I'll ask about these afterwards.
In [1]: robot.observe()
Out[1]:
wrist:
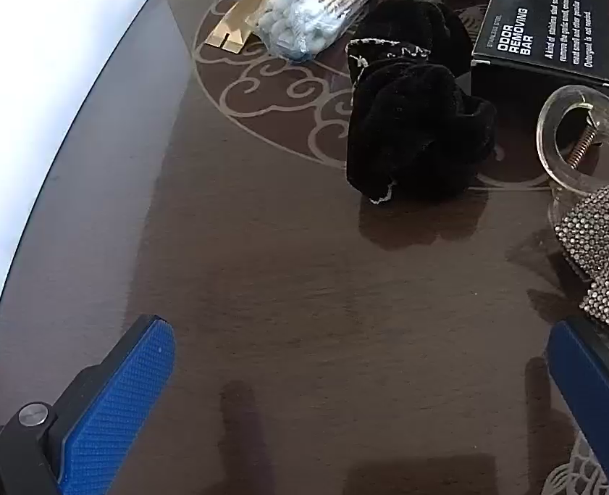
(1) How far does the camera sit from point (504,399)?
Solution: 11.5 cm
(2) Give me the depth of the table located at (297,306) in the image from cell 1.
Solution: 14.7 cm
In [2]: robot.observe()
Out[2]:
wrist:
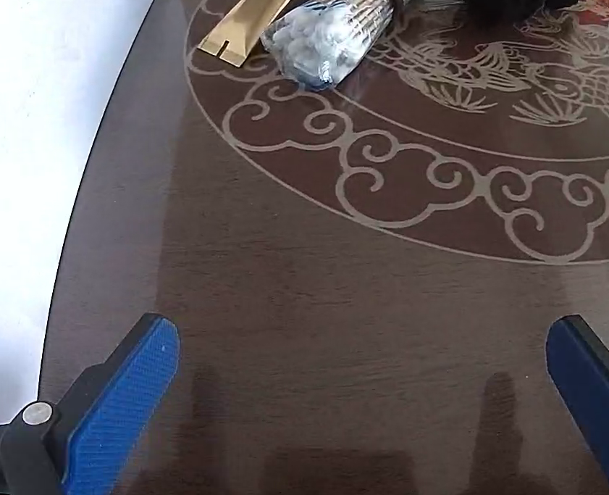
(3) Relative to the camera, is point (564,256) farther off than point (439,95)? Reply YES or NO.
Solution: NO
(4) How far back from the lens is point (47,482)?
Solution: 5.6 cm
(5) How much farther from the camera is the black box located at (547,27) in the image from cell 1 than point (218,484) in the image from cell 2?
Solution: 2.6 cm
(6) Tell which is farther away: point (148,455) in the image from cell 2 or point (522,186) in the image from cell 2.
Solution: point (522,186) in the image from cell 2
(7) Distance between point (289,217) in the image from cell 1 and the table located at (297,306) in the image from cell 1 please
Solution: 3.7 cm
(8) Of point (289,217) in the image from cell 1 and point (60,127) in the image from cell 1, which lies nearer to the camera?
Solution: point (289,217) in the image from cell 1
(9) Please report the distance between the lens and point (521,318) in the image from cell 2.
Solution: 13.5 cm
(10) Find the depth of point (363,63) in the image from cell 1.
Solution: 15.9 cm
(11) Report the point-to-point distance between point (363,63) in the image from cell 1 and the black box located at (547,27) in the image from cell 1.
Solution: 7.8 cm
